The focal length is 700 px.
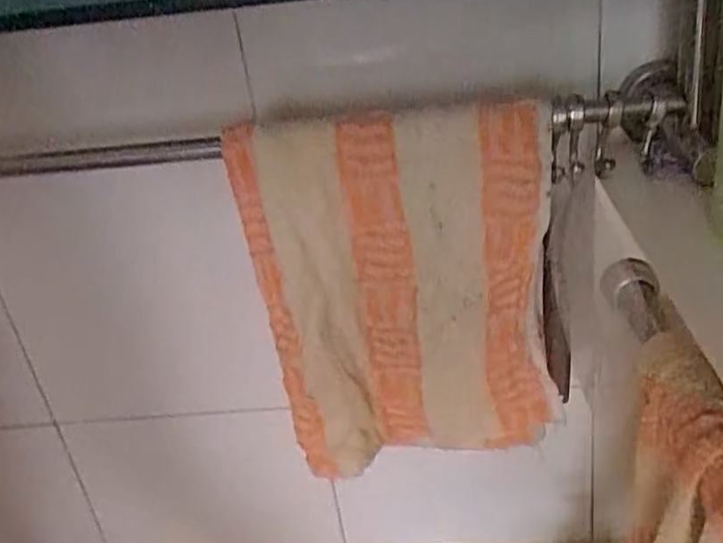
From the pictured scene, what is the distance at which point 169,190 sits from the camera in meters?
0.418

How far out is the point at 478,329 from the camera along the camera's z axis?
1.246 ft

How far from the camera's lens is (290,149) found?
0.356 meters

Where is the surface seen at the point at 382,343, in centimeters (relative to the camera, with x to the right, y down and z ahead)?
(1.2, 4.0, 39.3)

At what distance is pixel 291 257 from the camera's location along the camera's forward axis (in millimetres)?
371

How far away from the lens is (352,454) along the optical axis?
0.407 meters

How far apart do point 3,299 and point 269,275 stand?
0.765 feet

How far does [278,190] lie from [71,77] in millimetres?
144

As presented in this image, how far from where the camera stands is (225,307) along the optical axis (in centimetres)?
47.4

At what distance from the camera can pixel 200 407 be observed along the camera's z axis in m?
0.525

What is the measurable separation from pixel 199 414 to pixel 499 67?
32.7cm

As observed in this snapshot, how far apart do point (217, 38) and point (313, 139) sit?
0.090m

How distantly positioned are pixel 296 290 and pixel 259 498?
255 millimetres

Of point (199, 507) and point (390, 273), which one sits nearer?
point (390, 273)

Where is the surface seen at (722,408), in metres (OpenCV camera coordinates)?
(0.143, 0.054, 0.271)

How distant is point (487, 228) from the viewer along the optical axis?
363 millimetres

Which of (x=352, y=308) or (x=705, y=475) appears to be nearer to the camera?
(x=705, y=475)

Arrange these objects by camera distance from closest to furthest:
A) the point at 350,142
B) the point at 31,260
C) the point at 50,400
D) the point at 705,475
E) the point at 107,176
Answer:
the point at 705,475 → the point at 350,142 → the point at 107,176 → the point at 31,260 → the point at 50,400

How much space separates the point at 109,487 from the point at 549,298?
15.52 inches

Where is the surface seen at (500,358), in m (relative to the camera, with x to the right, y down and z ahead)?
(0.077, 0.048, 0.385)

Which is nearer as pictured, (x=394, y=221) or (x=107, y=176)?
(x=394, y=221)

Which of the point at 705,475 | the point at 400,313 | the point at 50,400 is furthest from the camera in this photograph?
the point at 50,400

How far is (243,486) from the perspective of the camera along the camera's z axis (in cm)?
55.9
